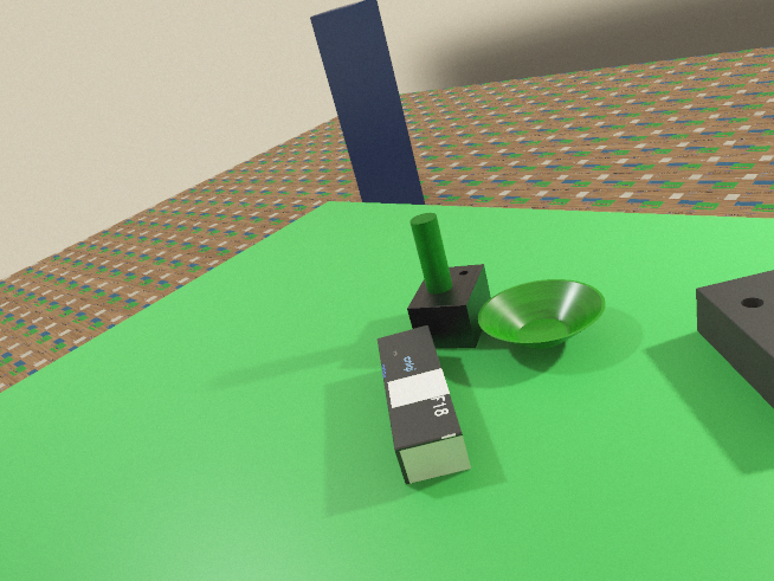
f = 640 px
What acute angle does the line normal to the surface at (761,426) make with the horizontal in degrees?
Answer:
~90 degrees
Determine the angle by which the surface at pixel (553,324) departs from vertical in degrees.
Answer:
~89 degrees
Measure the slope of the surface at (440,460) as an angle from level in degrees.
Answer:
~90 degrees
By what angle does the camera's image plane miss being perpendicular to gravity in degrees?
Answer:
~65 degrees
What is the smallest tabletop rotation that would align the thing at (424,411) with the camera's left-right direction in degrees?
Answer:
~85 degrees
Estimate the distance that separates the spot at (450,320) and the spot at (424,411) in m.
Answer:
~0.122 m
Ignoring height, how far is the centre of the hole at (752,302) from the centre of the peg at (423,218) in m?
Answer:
~0.229 m
